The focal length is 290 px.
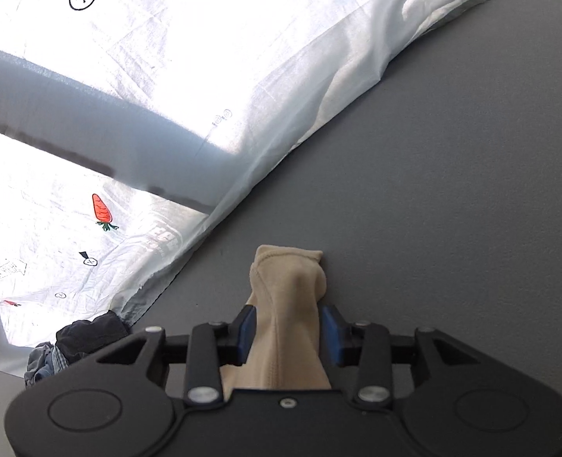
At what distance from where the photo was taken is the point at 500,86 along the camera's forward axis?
0.14 metres

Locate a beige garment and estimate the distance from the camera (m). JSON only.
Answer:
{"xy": [285, 292], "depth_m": 0.157}

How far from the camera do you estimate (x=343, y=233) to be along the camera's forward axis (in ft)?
0.71

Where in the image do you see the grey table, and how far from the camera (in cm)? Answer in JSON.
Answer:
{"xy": [461, 202], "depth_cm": 15.2}

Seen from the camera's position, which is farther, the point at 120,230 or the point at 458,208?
the point at 120,230

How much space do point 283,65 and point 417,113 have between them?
13.1 cm

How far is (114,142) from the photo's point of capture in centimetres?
25.4

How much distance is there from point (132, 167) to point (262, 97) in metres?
0.16

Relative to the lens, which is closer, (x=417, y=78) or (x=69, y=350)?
(x=417, y=78)

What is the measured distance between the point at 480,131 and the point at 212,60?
0.22 metres

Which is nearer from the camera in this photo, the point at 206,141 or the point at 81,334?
the point at 206,141

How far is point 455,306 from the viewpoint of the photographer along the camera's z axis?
0.448ft

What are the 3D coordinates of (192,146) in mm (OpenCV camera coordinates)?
(-92, -85, 285)

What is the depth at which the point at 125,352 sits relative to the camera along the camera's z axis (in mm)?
73

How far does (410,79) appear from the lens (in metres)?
0.21

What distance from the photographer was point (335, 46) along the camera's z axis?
0.754 feet

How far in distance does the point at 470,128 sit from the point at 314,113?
14.9cm

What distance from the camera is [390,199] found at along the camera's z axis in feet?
0.63

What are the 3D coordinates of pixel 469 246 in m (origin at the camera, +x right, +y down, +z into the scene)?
(0.107, 0.009, 0.141)
